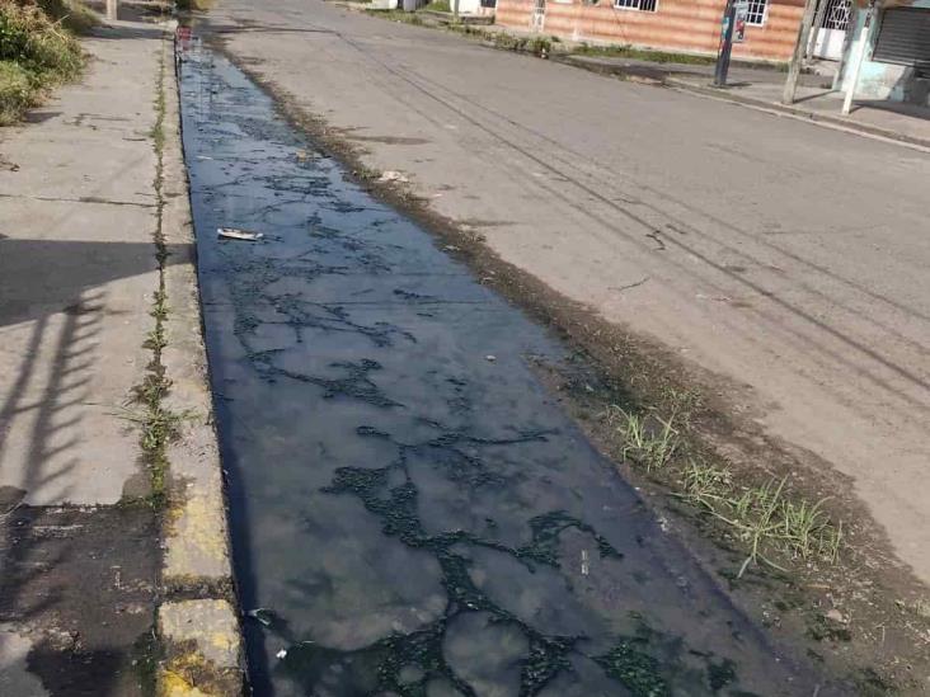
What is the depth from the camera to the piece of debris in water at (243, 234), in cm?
687.9
